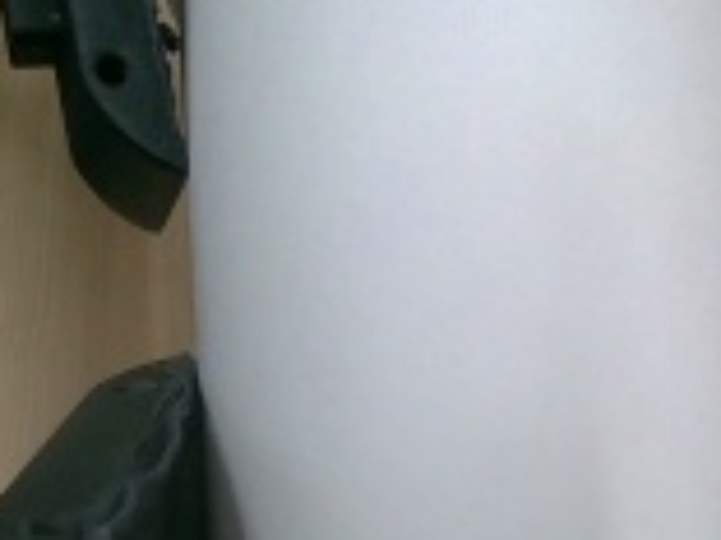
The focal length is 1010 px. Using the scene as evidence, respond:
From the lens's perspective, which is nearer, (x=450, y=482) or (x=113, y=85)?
(x=450, y=482)

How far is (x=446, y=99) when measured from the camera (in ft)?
0.251

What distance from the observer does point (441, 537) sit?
7.1 centimetres

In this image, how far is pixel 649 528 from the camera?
0.228 feet

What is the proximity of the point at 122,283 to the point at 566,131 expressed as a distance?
0.222 m

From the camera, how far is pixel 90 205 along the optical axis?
30.8 cm

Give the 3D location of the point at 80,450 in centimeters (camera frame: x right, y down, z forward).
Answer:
(-2.2, 1.4, 8.0)

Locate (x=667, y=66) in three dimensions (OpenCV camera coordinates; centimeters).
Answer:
(2.4, -1.6, 7.9)

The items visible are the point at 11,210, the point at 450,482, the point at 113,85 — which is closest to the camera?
the point at 450,482

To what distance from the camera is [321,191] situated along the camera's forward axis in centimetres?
8.0

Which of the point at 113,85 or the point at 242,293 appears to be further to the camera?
the point at 113,85

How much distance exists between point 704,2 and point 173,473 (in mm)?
57

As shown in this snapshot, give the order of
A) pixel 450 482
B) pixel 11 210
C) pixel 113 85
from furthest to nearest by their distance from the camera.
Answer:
pixel 11 210 → pixel 113 85 → pixel 450 482

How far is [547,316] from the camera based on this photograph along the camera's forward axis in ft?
0.242

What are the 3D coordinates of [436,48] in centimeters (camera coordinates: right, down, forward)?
(0.6, -1.6, 7.7)

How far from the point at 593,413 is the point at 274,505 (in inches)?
1.04

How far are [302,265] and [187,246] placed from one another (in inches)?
8.33

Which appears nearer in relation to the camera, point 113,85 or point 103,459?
point 103,459

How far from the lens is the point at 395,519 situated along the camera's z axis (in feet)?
0.237

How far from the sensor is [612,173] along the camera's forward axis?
7.6cm

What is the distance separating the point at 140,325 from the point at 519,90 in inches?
8.19

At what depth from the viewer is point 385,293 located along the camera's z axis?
0.252 feet

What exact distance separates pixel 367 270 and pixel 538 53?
0.81 inches
